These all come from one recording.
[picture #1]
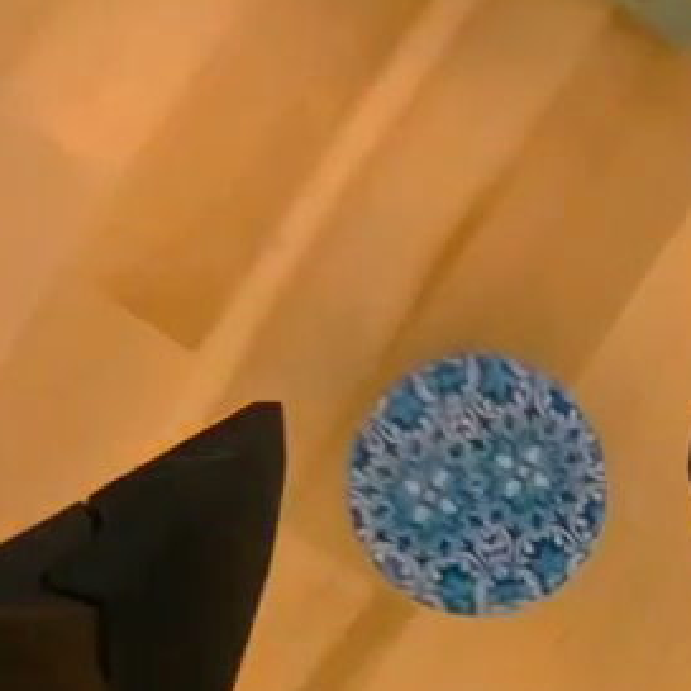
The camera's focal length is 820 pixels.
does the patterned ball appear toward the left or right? right
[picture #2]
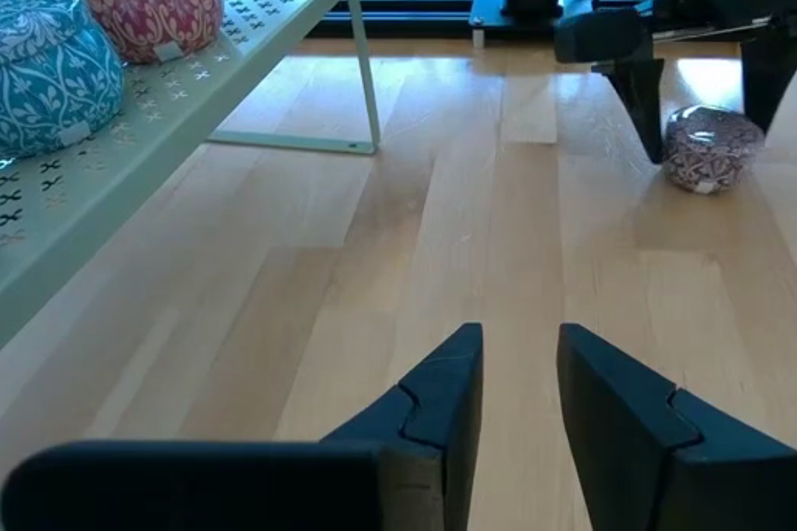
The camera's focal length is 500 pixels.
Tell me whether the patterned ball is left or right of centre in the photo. right
